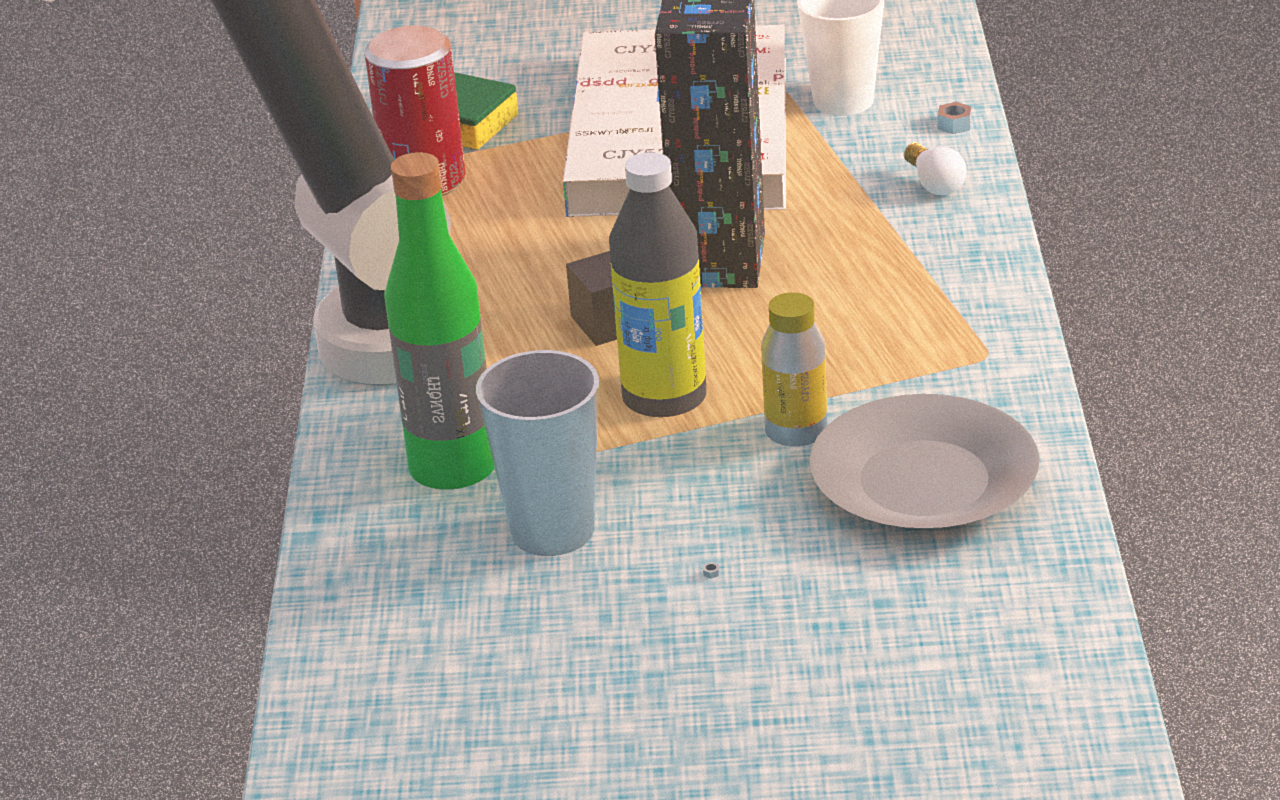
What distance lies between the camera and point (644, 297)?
1825 mm

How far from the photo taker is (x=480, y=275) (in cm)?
204.6

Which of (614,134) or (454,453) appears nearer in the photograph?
(454,453)

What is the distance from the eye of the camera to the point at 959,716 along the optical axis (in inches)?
63.34

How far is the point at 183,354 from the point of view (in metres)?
3.409

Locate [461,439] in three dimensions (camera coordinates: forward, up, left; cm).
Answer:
(180.6, -2.6, 11.7)

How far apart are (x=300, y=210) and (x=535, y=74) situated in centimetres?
43.8

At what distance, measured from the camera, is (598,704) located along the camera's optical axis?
163.8cm

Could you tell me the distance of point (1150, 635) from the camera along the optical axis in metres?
2.849

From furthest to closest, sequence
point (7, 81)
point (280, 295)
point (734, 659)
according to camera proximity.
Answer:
point (7, 81) → point (280, 295) → point (734, 659)

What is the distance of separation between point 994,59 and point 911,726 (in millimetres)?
2424

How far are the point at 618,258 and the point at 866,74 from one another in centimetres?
45.3

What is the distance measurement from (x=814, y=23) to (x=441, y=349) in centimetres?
54.7

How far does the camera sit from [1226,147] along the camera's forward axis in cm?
366.1

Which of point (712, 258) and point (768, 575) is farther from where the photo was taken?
point (712, 258)

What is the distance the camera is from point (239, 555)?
3063 millimetres

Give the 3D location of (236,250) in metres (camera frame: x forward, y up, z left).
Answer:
(3.608, 0.196, 0.529)
